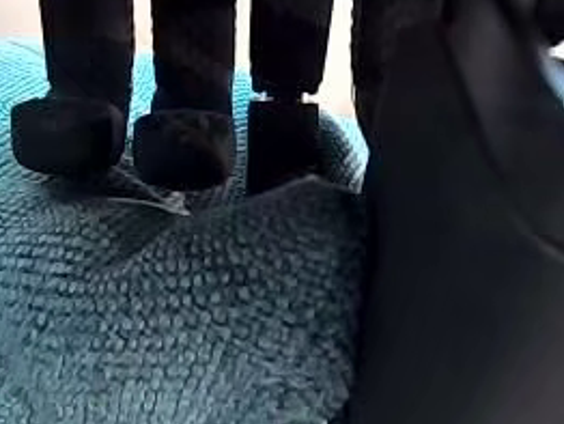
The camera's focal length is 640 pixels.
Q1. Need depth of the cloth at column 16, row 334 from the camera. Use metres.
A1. 0.073 metres, roughly.

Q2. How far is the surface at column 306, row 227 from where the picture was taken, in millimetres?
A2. 68 millimetres or so.

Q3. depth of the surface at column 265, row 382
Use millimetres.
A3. Close to 69 millimetres.

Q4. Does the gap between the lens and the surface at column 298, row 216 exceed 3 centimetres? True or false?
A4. True

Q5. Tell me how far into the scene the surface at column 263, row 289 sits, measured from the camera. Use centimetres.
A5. It's 6.8 centimetres away.

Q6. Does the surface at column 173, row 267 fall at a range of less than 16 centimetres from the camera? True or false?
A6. True

